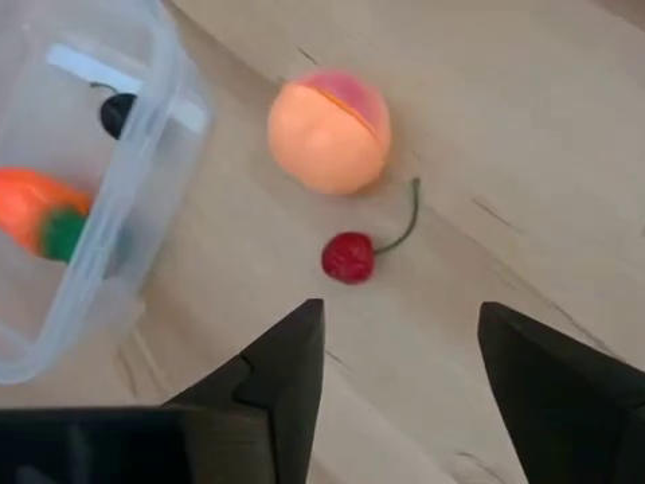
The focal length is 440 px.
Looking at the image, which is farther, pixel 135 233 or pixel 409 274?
pixel 135 233

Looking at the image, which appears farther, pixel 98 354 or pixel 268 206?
pixel 98 354

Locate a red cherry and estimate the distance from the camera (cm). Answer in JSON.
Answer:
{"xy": [347, 256], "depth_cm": 19.6}

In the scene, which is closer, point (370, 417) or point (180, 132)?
point (370, 417)

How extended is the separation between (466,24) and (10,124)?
0.884 ft

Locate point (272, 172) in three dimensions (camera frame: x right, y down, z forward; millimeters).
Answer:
(-25, -35, 226)

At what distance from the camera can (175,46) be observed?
0.563 ft

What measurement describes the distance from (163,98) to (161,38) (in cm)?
2.2

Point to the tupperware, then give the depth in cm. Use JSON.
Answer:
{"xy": [131, 176], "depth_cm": 17.7}

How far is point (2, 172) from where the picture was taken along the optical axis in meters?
0.229

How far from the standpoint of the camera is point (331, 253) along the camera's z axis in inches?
7.85

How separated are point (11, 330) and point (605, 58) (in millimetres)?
357

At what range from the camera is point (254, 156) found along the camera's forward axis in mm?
229

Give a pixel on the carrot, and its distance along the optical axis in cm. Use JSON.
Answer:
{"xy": [30, 207], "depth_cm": 22.0}

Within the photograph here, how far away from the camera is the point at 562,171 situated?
0.185m

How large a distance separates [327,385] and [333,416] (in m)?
0.016

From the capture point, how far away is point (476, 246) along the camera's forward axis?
0.197 metres

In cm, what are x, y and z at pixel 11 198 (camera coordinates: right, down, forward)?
(-15.0, -2.1, 22.2)

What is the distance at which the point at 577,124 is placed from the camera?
18.3cm

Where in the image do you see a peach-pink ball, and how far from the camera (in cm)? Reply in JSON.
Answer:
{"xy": [328, 133], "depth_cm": 17.4}

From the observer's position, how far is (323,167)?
17.7cm
